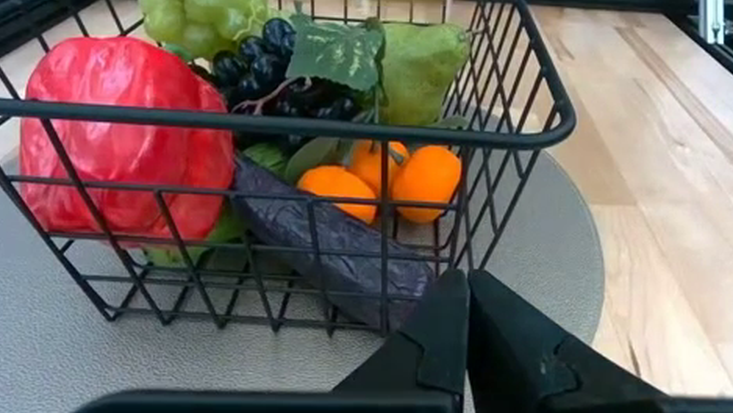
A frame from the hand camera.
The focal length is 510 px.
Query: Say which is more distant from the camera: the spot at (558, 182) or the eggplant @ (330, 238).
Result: the spot at (558, 182)
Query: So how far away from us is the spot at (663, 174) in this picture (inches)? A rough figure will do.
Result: 14 in
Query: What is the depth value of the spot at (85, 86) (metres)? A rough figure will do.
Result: 0.19 m
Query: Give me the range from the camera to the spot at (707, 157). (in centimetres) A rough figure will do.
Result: 38 cm
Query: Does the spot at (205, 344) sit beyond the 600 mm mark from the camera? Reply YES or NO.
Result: NO
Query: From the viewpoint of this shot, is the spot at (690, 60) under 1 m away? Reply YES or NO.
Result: YES
